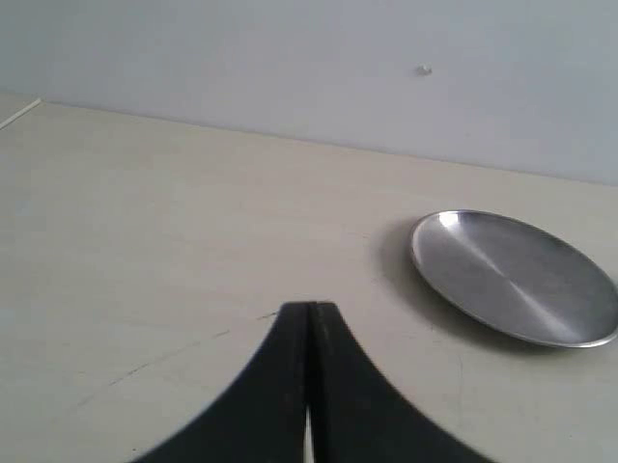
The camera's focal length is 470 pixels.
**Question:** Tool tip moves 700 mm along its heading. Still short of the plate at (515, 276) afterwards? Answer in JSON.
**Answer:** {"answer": false}

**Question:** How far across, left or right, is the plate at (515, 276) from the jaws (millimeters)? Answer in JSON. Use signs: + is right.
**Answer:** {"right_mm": 209}

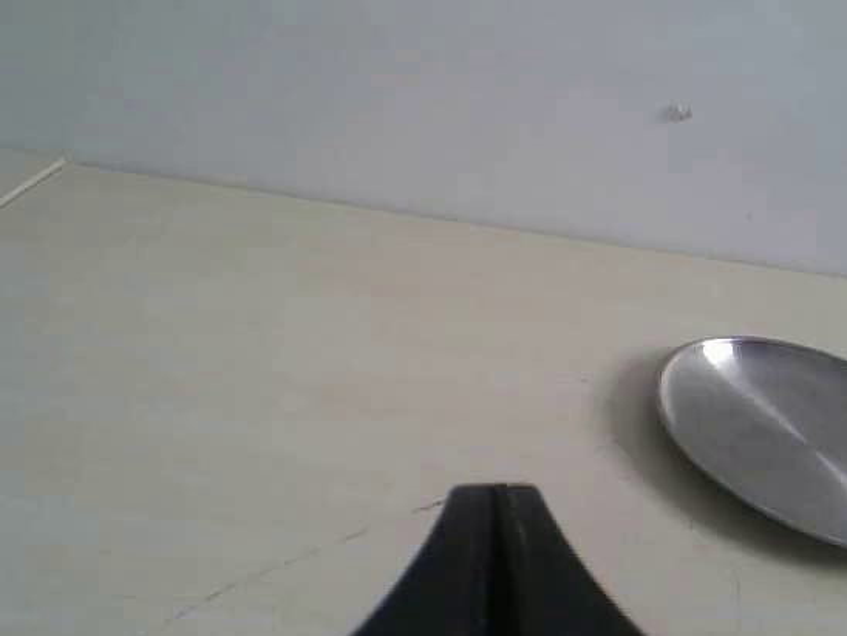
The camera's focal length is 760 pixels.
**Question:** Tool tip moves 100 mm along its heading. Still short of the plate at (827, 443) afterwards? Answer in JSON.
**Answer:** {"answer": true}

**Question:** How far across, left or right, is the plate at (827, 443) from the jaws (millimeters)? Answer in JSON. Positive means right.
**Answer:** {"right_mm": 211}

